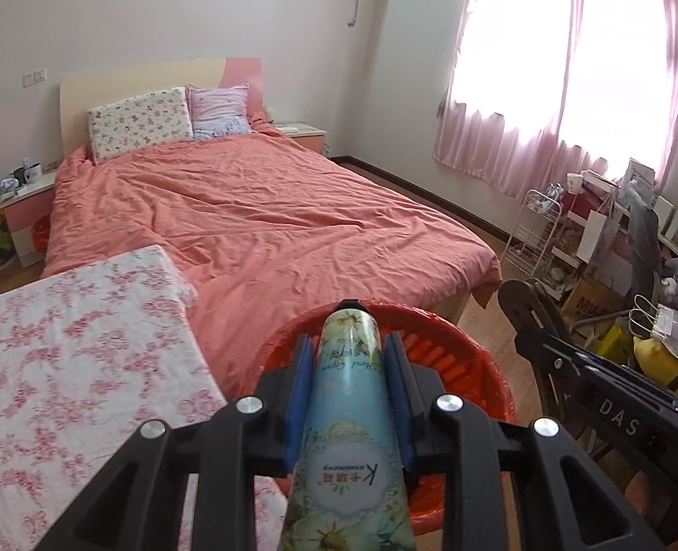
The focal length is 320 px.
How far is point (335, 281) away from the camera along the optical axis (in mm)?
812

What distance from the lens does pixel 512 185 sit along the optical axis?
197.7 cm

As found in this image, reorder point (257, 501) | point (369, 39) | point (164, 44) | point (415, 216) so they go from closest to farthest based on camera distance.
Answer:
1. point (257, 501)
2. point (415, 216)
3. point (164, 44)
4. point (369, 39)

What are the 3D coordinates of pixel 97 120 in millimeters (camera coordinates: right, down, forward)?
(-1420, -884, 1325)

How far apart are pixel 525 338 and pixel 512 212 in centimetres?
237.0

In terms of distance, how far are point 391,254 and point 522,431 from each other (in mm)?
906

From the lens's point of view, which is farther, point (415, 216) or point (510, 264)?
point (510, 264)

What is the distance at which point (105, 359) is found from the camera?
262 mm

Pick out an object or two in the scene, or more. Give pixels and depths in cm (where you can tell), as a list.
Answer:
- pale blue hand cream tube [347,439]: 7.9 cm
- coral cover [257,218]: 107.4 cm
- pink floral cloth [37,369]
- orange-red trash basket [462,369]: 36.6 cm

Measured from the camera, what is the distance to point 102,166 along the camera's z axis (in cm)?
132.4

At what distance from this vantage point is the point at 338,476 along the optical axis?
0.227 feet

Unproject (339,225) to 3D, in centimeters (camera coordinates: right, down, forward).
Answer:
(0.2, -16.8, 109.0)

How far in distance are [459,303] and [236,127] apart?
1.73 m

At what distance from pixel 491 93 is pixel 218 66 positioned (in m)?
1.96

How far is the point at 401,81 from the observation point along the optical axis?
2.44 meters

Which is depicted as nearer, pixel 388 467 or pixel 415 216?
pixel 388 467

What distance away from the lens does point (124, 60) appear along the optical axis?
1.37 m

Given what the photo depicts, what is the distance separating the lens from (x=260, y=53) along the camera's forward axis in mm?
1996
